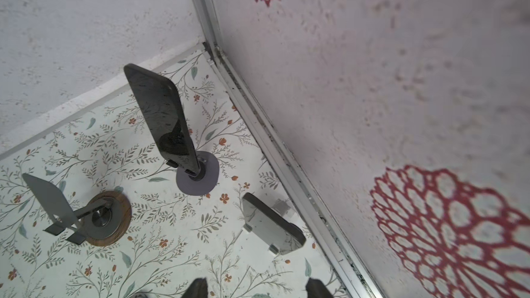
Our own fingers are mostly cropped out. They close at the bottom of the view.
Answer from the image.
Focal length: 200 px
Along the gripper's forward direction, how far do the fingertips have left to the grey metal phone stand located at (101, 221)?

Moving straight along its axis, the tool tip reaches the level of the grey metal phone stand located at (101, 221) after 9.0 in.

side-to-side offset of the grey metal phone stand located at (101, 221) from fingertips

To be in line with the grey metal phone stand located at (101, 221), the fingertips should slide 10.8 in left.

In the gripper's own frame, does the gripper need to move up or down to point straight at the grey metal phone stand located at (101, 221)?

For pointing at the grey metal phone stand located at (101, 221), the required vertical shift in the gripper's own frame is down.

